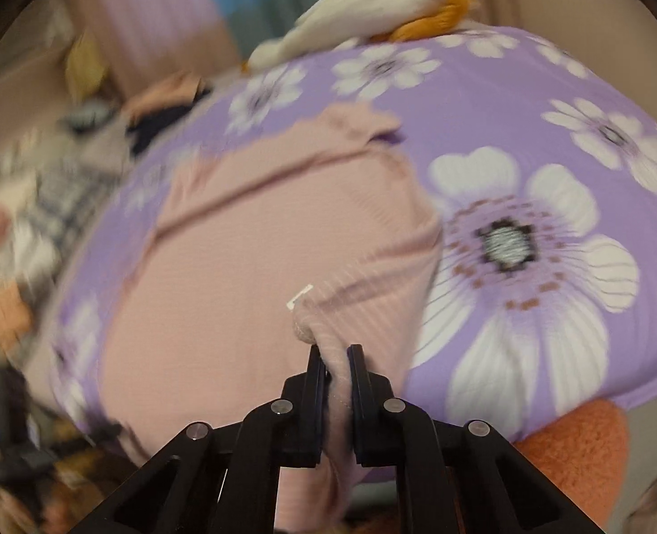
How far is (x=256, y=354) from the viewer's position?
0.17 meters

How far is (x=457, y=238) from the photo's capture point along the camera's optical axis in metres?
0.18

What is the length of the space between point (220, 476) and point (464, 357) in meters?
0.13

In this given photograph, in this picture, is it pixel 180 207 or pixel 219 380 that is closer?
pixel 219 380

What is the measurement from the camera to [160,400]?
169 mm

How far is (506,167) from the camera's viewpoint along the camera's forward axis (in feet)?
0.69

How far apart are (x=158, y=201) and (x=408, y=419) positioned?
0.55 meters

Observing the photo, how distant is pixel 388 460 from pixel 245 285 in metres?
0.17

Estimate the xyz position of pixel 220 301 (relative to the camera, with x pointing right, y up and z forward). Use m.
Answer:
(-0.087, -0.027, 0.209)

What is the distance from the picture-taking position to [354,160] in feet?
0.92

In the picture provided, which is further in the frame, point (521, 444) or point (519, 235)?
point (519, 235)

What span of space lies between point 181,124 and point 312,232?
0.77 m

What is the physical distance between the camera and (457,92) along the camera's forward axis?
33.7 centimetres

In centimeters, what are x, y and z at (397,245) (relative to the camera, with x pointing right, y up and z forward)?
(4.4, 1.4, 17.2)

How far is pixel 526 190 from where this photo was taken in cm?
18.5

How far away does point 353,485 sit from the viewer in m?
0.10

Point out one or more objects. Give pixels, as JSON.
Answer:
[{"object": "white label", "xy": [304, 290]}]

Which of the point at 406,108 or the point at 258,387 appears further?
the point at 406,108
